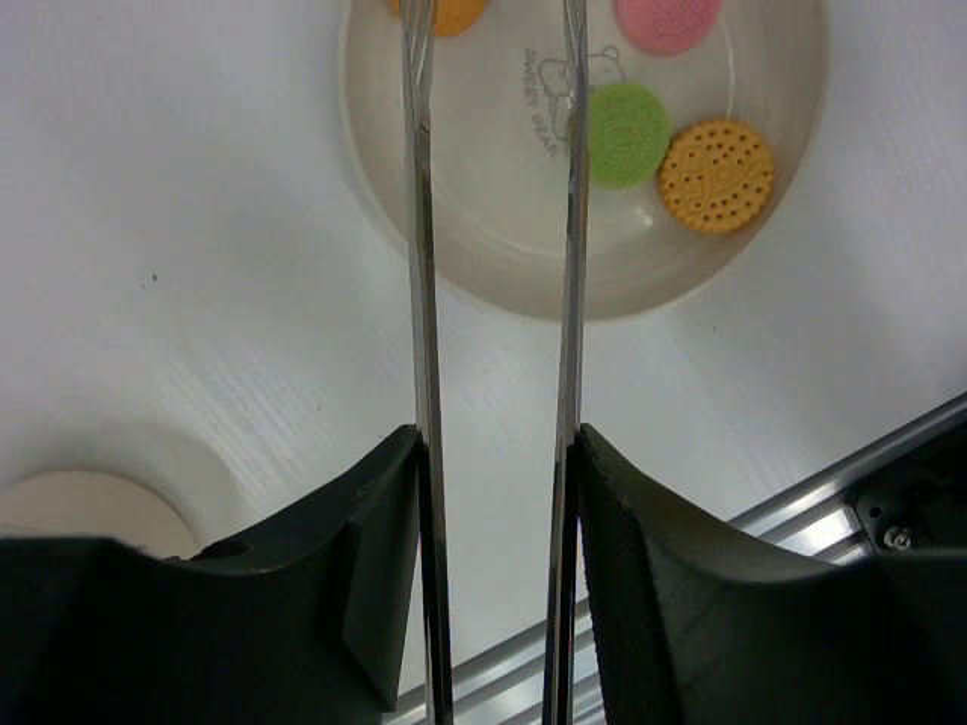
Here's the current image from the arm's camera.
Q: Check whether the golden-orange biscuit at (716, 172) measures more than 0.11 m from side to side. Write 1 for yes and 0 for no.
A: 0
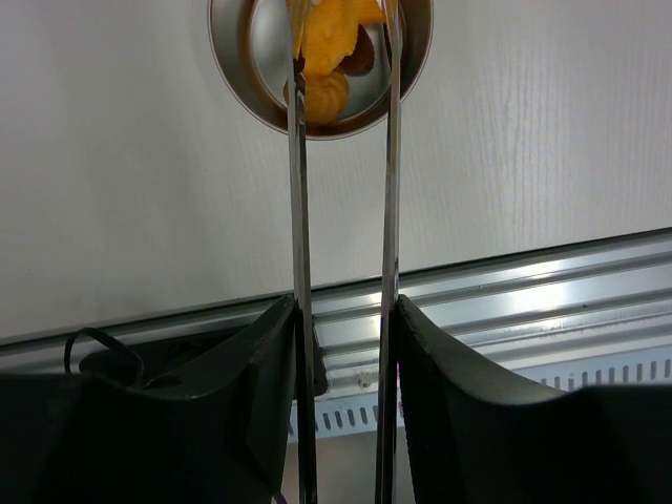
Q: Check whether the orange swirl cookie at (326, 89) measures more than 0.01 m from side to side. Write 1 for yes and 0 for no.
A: 1
